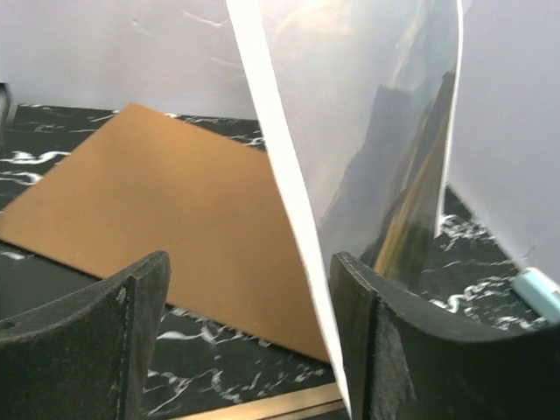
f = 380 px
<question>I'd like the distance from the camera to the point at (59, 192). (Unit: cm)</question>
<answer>42.7 centimeters</answer>
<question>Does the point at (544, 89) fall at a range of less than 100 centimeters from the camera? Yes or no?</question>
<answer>Yes</answer>
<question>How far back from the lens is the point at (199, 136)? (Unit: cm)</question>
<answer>58.4 centimeters</answer>
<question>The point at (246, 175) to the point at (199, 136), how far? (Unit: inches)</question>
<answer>4.1 inches</answer>
